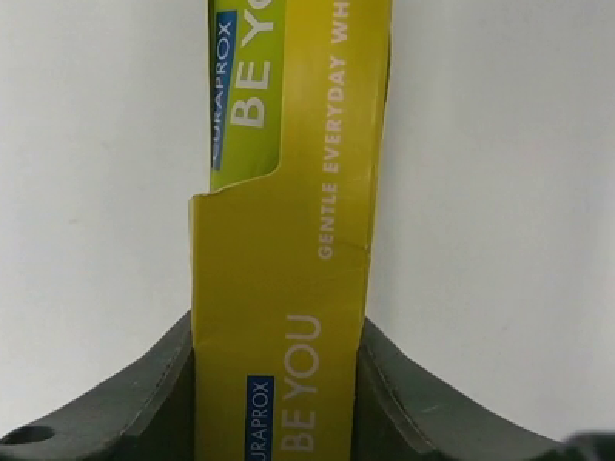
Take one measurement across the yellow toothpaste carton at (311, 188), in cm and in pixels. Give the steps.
True size ~ 3.1 cm
Opposite edges: (211, 184), (376, 192)
Apparent size = sqrt((376 - 211)**2 + (192 - 184)**2) = 165 px
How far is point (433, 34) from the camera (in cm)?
16.8
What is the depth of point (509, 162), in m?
0.170
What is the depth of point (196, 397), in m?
0.113
